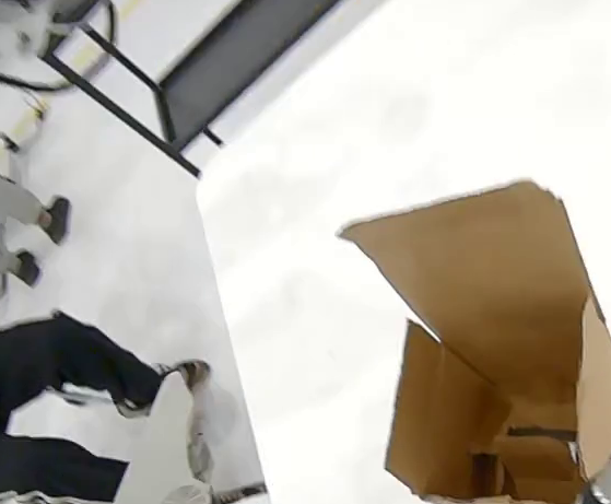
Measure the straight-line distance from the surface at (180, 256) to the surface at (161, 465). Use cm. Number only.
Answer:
195.4
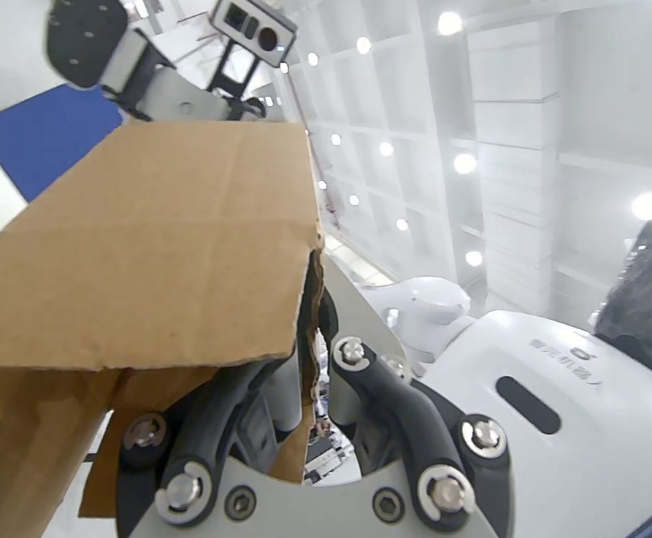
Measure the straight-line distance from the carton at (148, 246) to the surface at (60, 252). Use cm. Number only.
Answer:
2.2
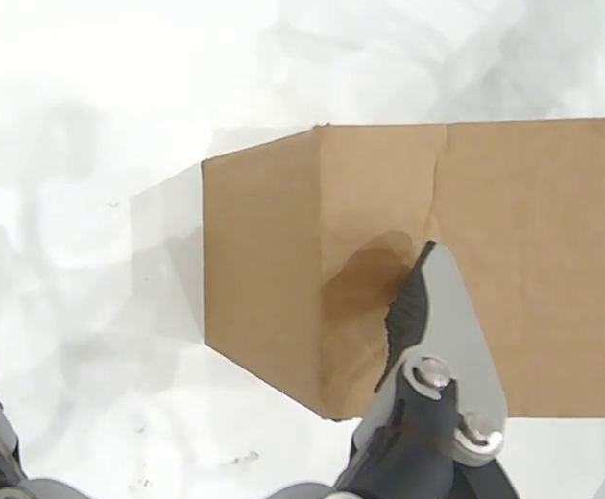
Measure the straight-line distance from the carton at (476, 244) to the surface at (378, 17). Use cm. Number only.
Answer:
16.0
